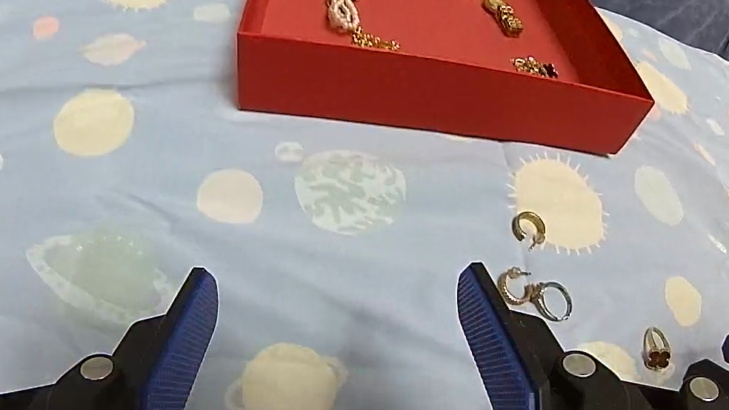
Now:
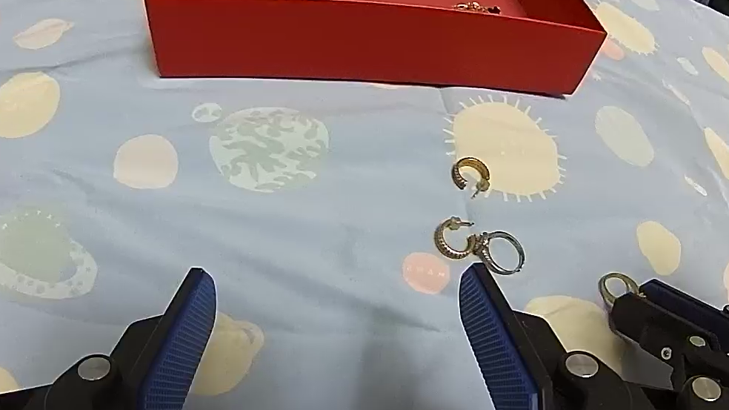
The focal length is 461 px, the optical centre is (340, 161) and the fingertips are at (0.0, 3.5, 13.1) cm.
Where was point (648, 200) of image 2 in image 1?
[676, 256]
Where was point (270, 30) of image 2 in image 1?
[351, 76]
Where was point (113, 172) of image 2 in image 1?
[196, 203]
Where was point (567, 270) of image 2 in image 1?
[606, 319]
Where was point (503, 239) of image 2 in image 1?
[555, 289]
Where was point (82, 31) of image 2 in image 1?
[154, 52]
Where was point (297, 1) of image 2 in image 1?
[380, 53]
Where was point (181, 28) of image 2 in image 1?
[267, 66]
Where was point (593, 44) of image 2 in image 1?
[642, 111]
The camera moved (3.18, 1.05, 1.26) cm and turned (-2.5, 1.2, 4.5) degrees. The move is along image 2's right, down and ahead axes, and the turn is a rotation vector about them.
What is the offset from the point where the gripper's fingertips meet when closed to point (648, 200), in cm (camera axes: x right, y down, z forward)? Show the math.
Same point in image 1: (676, 256)
Lens distortion: too large to triangulate
Estimated depth: about 21.8 cm
Right of the camera: about 17.5 cm
Down from the camera: about 2.2 cm
Offset = (right, down, depth) - fingertips = (17.5, 2.2, 21.8) - (0.0, 3.5, 13.1) = (17.5, -1.3, 8.7) cm
Between the fingers? no
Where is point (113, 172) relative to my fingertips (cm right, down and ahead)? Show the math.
Same point in image 1: (196, 203)
Lens distortion: too large to triangulate
Estimated depth: about 18.3 cm
Right of the camera: about -9.8 cm
Down from the camera: about 0.5 cm
Offset = (right, down, depth) - fingertips = (-9.8, 0.5, 18.3) - (0.0, 3.5, 13.1) = (-9.8, -3.0, 5.2) cm
Between the fingers? no
